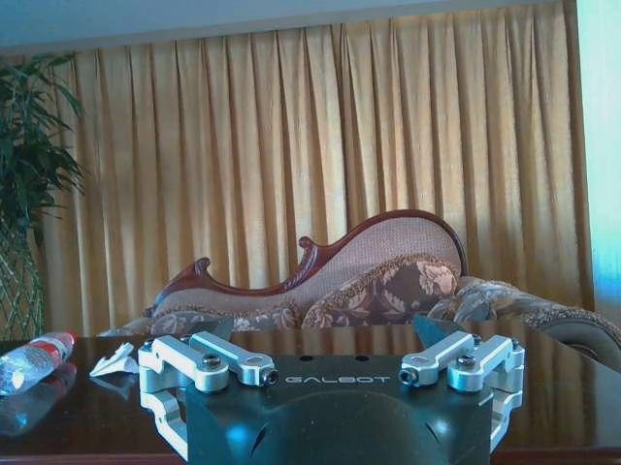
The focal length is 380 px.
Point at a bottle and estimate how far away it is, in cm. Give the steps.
Location: (29, 360)
Opposite edges: (26, 344), (44, 378)
Apparent size = √((44 − 26)² + (378 − 344)²) = 38 px
True size ≈ 6.2 cm
Depth = focal length × true size / apparent size = 380 × 6.2 / 38 = 62.0 cm
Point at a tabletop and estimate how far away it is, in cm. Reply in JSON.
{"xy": [563, 387], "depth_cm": 48.3}
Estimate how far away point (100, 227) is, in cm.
263.9
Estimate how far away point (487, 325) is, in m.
0.764
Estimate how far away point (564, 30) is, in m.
2.444
